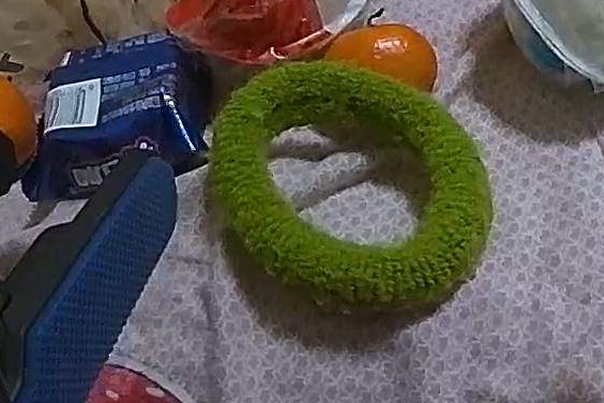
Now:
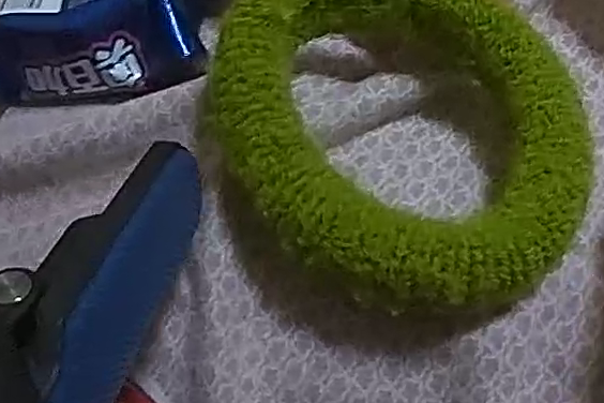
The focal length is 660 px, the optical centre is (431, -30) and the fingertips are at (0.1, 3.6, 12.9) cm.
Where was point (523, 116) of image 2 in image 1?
[434, 171]
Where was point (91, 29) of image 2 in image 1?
[120, 137]
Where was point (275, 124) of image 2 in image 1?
[255, 188]
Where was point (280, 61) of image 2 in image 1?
[256, 146]
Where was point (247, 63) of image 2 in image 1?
[233, 149]
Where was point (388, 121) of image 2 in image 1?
[345, 187]
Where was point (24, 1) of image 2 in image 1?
[67, 119]
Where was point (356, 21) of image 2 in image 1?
[312, 116]
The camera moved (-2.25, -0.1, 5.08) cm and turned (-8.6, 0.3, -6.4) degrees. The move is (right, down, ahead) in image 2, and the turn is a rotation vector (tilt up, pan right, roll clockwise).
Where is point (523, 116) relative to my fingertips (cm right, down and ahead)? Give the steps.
Match in image 1: (434, 171)
Lens distortion: small
With the camera's turn undone = (434, 171) rotated by (8.6, -0.3, 6.4) degrees = (414, 66)
Shift in x = 414 − 523 = -109 px
Pixels from centre = 414 − 431 = -17 px
Depth = (focal length × move right − pixels from centre × move ahead) / shift = (660 × (-2.25) − (-17) × 5.08) / (-109) = (-1485 − (-86.36)) / (-109) = -1398.64 / (-109) = 12.8 cm
Right of the camera = (x − centre x) × depth / focal length = (523 − 431) × 12.8 / 660 = 1.8 cm
Down from the camera = (y − centre y) × depth / focal length = (116 − (-30)) × 12.8 / 660 = 2.8 cm
Offset = (right, down, depth) − fingertips = (1.8, 2.8, 12.8) − (0.1, 3.6, 12.9) = (1.7, -0.8, -0.1) cm
Is that point where the fingertips would close? yes
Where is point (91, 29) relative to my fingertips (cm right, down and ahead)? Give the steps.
Match in image 1: (120, 137)
Lens distortion: too large to triangulate
Depth ≈ 13.4 cm
Right of the camera ≈ -7.7 cm
Down from the camera ≈ 1.3 cm
Offset = (right, down, depth) − fingertips = (-7.7, 1.3, 13.4) − (0.1, 3.6, 12.9) = (-7.8, -2.3, 0.5) cm
Is that point where the fingertips would close? no
